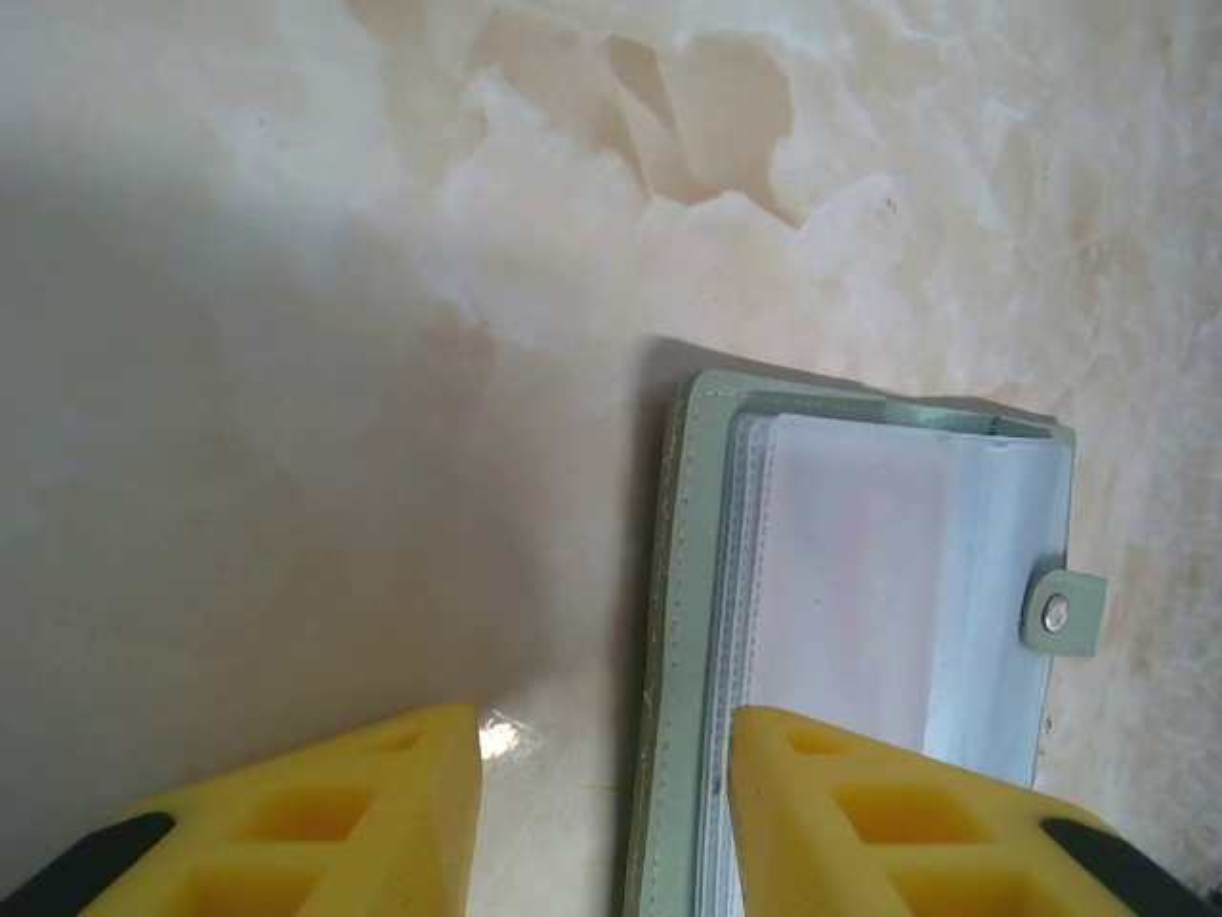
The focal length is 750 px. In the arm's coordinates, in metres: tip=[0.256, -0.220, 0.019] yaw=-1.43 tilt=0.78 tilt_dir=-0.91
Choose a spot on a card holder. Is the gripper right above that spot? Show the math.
Card holder: at (860, 574)
Spot straight below the gripper: (544, 706)
Error right in the image ≈ 0.062 m
Error up in the image ≈ 0.011 m
Image right, in the arm's axes = (cos(yaw), sin(yaw)) = (cos(-1.43), sin(-1.43)) = (0.140, -0.990)
Image up, in the arm's axes = (-sin(yaw), cos(yaw)) = (0.990, 0.140)
Move = error right × image right + error up × image up = 0.062 × (0.140, -0.990) + 0.011 × (0.990, 0.140) = (0.020, -0.060) m
Target = tip + move = (0.256, -0.220) + (0.020, -0.060) = (0.276, -0.280) m
Distance to move = √(0.020² + (-0.060)²) = 0.063 m
Lined up (within 0.02 m)? 0.063 ≥ 0.02, so no
